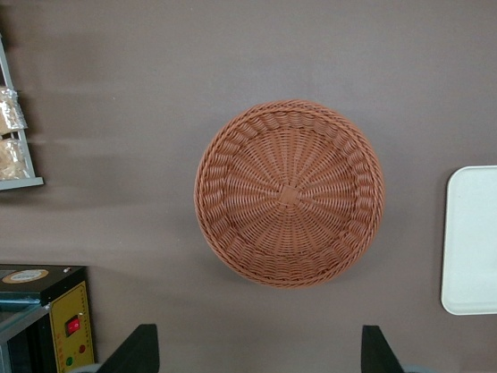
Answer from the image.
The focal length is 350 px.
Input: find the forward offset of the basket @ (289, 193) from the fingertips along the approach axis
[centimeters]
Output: 42.6 centimeters.
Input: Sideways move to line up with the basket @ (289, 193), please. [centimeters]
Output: 1.6 centimeters to the right.
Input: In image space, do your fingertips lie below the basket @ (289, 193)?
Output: Yes.
